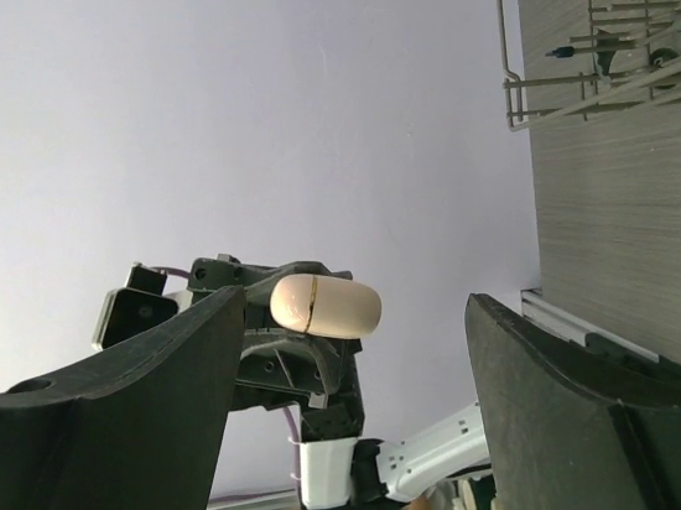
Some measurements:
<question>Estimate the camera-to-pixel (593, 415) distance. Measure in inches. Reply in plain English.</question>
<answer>The distance from the camera to pixel (593, 415) is 2.6 inches.</answer>
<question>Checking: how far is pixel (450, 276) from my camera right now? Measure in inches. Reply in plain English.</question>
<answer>The range from the camera to pixel (450, 276) is 32.1 inches.</answer>
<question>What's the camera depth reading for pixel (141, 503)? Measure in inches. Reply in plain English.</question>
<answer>The depth of pixel (141, 503) is 3.3 inches.</answer>
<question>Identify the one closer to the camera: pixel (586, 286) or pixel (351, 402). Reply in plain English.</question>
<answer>Of pixel (586, 286) and pixel (351, 402), the one in front from the camera's view is pixel (351, 402).</answer>
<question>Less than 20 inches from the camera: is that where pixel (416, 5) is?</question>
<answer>No</answer>
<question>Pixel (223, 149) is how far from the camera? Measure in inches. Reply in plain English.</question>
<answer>The range from the camera to pixel (223, 149) is 30.2 inches.</answer>
